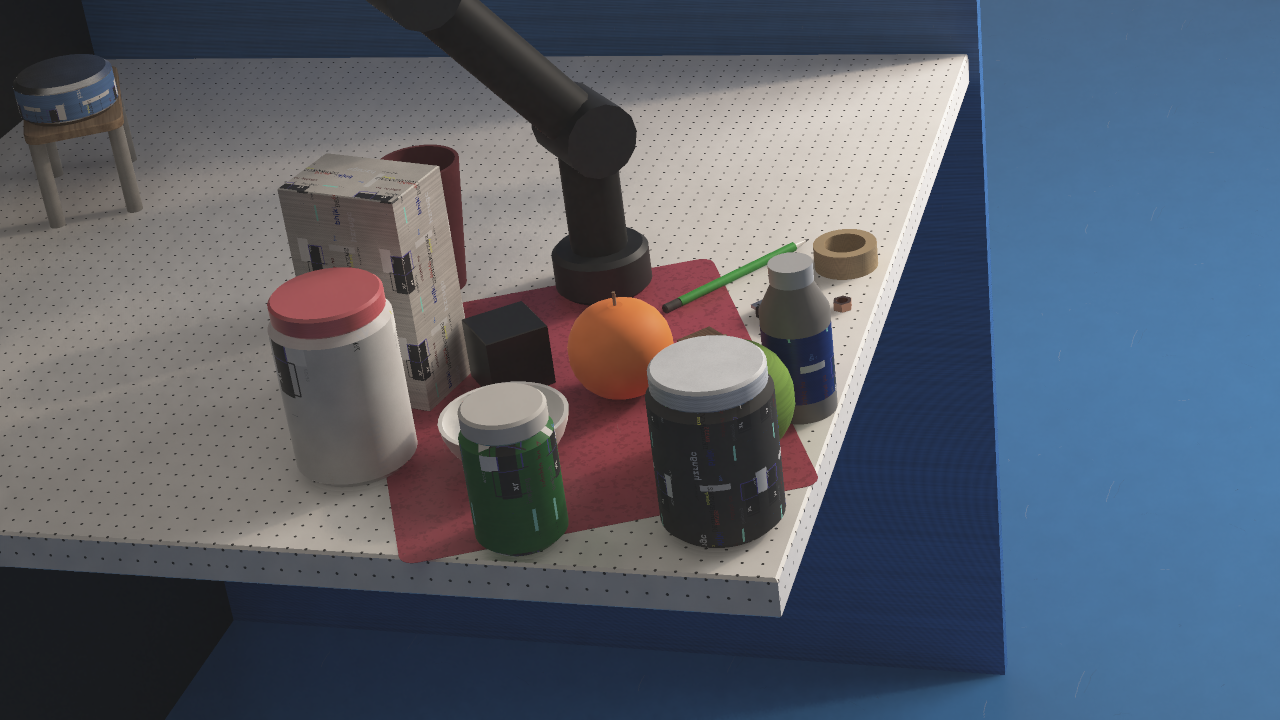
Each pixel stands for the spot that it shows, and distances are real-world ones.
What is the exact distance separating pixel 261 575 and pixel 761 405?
359 millimetres

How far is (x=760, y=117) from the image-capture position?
198.8 cm

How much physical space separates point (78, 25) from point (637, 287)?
855mm

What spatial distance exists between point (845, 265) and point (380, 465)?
1.324 ft

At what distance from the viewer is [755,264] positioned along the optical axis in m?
1.724

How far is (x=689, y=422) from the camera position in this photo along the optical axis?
4.443 ft

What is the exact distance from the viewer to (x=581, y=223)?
5.541 ft

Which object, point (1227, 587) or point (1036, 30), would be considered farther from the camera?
point (1036, 30)

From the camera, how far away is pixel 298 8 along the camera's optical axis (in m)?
2.222

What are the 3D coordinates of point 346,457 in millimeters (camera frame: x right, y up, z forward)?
(-196, -65, 1498)

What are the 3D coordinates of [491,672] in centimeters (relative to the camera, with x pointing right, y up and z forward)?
(-16.6, -34.9, 251.0)

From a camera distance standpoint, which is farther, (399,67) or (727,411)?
(399,67)

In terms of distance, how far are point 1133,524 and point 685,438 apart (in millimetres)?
1383

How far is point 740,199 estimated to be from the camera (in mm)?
1844

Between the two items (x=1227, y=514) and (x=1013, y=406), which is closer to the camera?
(x=1227, y=514)

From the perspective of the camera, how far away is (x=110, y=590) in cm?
237.8

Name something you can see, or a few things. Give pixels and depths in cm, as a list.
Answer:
- cube (508, 346): 157.9 cm
- nut (842, 304): 165.0 cm

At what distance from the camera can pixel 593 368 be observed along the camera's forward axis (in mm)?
1543
